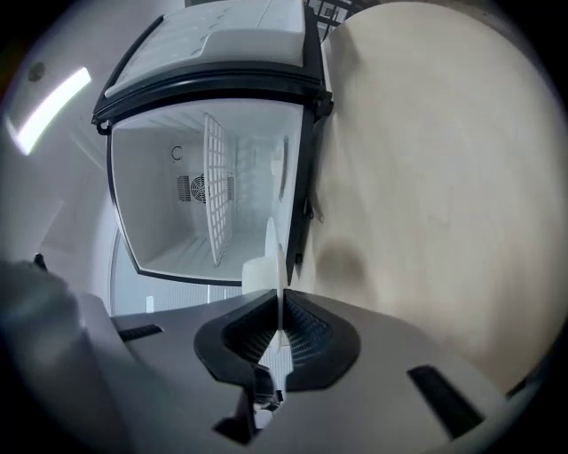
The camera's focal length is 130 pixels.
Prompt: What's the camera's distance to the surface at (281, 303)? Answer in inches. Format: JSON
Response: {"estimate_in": 3.8}

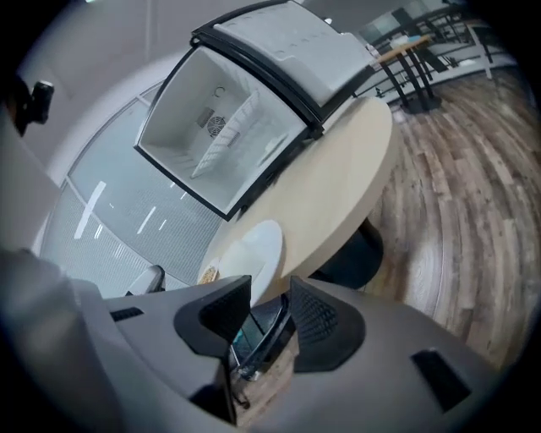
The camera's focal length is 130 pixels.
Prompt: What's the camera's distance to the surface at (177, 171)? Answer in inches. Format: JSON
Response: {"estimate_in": 14.7}

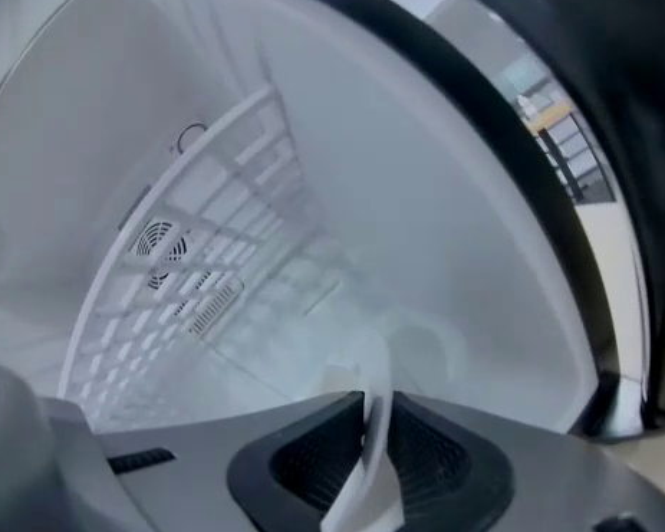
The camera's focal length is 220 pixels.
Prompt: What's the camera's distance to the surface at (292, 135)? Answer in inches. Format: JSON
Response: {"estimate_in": 4.2}

